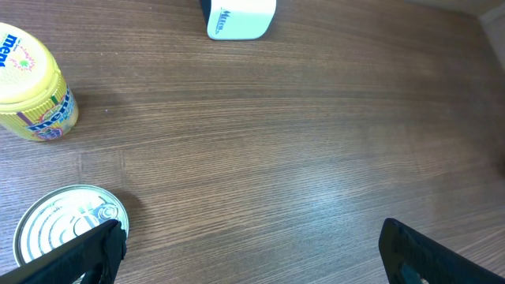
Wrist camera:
the yellow can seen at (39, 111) forward separation from the fingertips along the tool axis: 0.102 m
wrist cam up-down from the gripper's centerline to the yellow can: up 0.012 m
the yellow can offset from gripper (L/R): left 0.153 m
